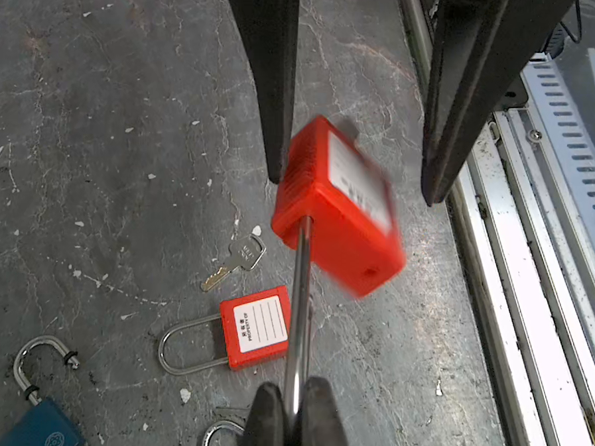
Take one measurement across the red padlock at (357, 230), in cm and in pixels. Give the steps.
Actual span ≈ 4.5 cm
Endpoints: (288, 162), (399, 271)
Span in the image = sqrt((399 - 288)^2 + (271 - 162)^2) = 156 px
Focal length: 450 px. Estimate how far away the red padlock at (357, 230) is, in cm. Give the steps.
Distance from the camera = focal length * actual span / span in the image = 450 * 4.5 / 156 = 13.0 cm
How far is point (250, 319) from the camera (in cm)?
28.6
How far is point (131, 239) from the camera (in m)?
0.332
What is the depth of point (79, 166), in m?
0.364
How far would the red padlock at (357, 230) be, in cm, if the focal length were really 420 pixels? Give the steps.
Distance from the camera = focal length * actual span / span in the image = 420 * 4.5 / 156 = 12.1 cm
